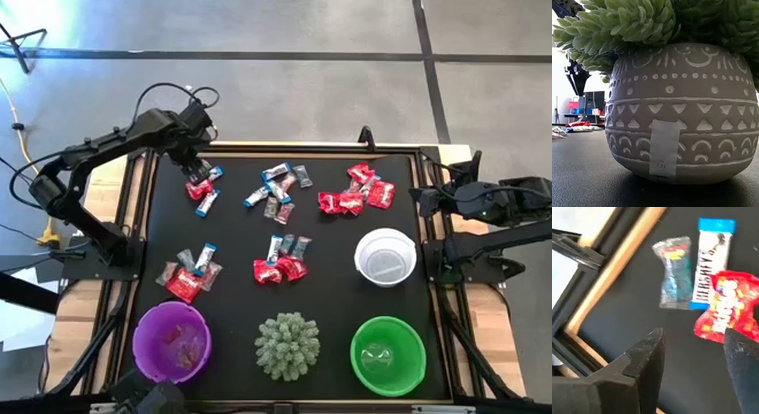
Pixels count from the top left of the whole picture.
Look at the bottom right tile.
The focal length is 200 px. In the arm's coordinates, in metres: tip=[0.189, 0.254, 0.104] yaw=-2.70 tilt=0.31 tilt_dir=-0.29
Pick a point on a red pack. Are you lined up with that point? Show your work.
Red pack: at (731, 308)
Where the gripper would land: (711, 309)
Error right in the image: about 0.019 m
Error up in the image: about 0.002 m
Image right, in the arm's axes = (cos(yaw), sin(yaw)) = (cos(-2.70), sin(-2.70)) = (-0.904, -0.427)
Image up, in the arm's axes = (-sin(yaw), cos(yaw)) = (0.427, -0.904)
Move = error right * image right + error up * image up = 0.019 * (-0.904, -0.427) + 0.002 * (0.427, -0.904) = (-0.016, -0.010) m
New position = tip + move = (0.189, 0.254) + (-0.016, -0.010) = (0.173, 0.244) m
Length of the move = sqrt((-0.016)^2 + (-0.010)^2) = 0.019 m
Lined up (within 0.02 m)? 0.019 < 0.02, so yes
